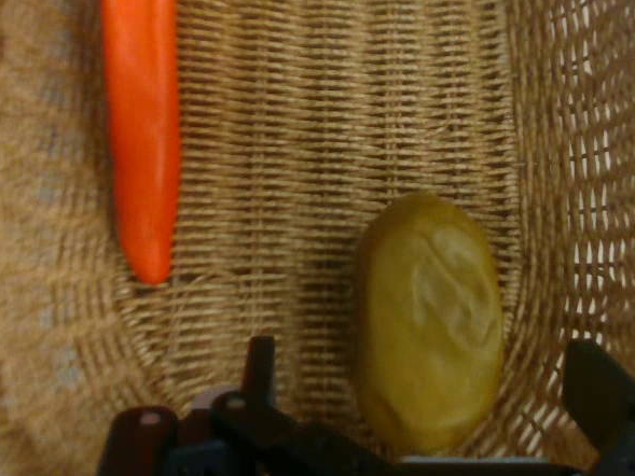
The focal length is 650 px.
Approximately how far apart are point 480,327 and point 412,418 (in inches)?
1.52

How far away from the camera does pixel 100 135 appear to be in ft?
0.830

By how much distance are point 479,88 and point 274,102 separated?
87 mm

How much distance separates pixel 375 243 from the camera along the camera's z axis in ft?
0.785

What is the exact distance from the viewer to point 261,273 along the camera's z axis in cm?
26.2

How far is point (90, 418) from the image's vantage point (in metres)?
0.231

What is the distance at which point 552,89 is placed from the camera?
10.71 inches

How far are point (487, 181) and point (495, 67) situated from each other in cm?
5.1

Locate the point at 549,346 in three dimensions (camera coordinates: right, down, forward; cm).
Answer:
(9.2, 4.3, 26.1)

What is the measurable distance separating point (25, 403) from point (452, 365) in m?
0.143

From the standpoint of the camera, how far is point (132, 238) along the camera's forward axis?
245 millimetres

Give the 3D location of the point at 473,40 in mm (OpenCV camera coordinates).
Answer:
(67, -85, 284)

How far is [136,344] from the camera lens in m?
0.252

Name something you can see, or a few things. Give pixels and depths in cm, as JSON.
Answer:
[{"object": "potato", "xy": [428, 319], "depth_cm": 22.5}, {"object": "carrot", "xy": [145, 120], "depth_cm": 24.2}]

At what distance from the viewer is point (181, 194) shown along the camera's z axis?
0.262m
